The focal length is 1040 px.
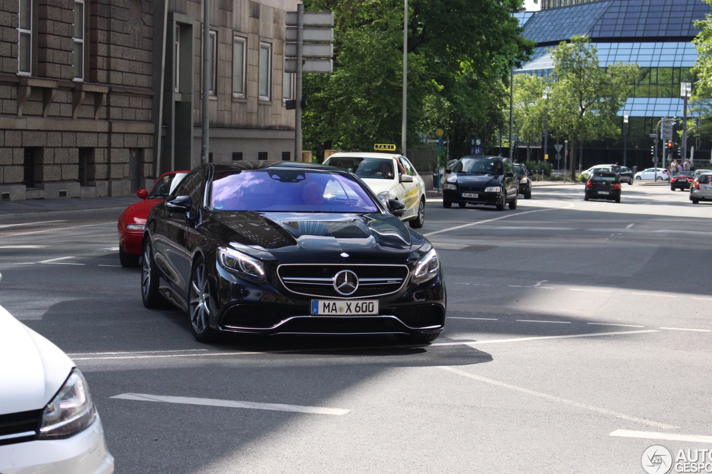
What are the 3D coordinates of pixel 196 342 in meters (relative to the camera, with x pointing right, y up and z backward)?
(-1.30, -0.86, -8.49)

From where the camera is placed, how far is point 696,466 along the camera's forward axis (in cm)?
520

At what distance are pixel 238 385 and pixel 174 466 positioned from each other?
1881 mm

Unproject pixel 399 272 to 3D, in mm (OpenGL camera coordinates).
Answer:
(339, -278, -8062)

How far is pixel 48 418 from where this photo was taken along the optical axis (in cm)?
342

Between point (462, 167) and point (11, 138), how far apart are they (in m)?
14.5

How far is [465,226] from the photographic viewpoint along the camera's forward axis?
2517 cm

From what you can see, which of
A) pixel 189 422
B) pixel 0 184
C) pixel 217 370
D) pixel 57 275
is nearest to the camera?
pixel 189 422

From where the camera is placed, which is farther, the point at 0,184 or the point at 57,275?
the point at 0,184

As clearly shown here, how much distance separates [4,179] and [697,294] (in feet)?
67.7

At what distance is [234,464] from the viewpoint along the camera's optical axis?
4994 millimetres

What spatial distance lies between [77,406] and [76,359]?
4.16 meters

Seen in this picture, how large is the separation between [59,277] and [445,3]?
36.7 metres

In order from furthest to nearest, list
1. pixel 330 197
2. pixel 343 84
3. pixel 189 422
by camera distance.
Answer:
pixel 343 84 → pixel 330 197 → pixel 189 422

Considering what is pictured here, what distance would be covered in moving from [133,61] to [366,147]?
1215cm

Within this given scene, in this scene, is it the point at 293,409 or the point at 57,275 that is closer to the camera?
the point at 293,409

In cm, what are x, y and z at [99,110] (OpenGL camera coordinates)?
(-815, 403, -3307)

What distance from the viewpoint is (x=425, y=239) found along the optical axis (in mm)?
8750

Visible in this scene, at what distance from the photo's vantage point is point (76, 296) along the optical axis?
11.1 m

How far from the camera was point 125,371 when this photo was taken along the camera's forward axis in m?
7.19

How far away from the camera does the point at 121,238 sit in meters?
14.3

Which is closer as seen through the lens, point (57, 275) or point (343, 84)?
point (57, 275)

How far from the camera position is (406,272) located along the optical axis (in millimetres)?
8086
